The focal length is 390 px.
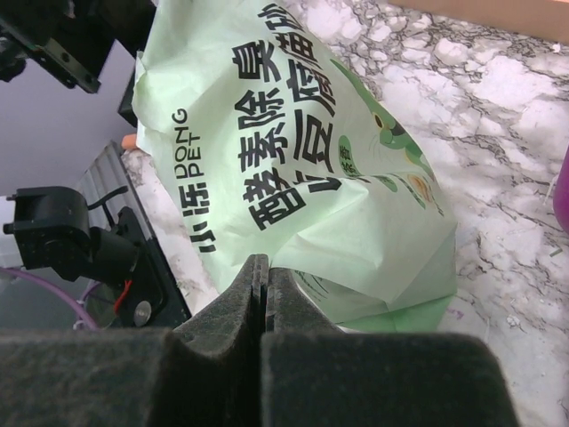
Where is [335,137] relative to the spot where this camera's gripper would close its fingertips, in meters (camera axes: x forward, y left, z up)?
(0.033, -0.029, 0.056)

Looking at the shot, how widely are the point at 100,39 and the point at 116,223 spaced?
13.66 inches

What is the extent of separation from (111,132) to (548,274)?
2.234 ft

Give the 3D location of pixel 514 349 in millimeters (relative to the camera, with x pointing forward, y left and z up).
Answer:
(240, -144, -85)

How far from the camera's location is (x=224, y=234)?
165 millimetres

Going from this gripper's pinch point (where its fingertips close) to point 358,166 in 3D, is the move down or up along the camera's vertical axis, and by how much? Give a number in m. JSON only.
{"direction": "up", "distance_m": 0.042}

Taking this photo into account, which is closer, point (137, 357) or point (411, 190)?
point (137, 357)

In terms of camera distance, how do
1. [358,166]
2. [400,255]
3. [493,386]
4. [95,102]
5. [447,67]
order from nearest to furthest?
[493,386], [400,255], [358,166], [447,67], [95,102]

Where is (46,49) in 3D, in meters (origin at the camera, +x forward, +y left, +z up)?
(0.233, 0.145, 0.100)

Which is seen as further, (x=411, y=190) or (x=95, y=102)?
(x=95, y=102)

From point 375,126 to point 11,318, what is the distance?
722 mm

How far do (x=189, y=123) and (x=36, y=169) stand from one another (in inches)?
24.40

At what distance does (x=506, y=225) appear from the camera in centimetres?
27.0

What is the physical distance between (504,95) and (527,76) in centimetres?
2.1

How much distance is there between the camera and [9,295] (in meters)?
0.70

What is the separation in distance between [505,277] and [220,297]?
0.23 metres

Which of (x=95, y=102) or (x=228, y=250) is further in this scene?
(x=95, y=102)

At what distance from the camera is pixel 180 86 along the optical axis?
182mm

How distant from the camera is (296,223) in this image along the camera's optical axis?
0.16 meters

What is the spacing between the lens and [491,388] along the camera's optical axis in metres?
0.03

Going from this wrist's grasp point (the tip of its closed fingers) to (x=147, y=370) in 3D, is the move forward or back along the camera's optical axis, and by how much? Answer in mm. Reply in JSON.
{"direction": "back", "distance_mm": 116}

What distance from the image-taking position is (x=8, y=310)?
2.211 feet

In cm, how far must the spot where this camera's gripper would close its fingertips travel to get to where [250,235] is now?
1.8

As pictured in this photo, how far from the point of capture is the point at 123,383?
3.2cm

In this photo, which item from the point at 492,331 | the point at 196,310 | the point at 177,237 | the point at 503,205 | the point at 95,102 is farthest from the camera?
the point at 95,102

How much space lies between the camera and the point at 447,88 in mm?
342

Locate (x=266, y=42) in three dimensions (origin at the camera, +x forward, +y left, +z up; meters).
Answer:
(0.192, 0.009, 0.085)
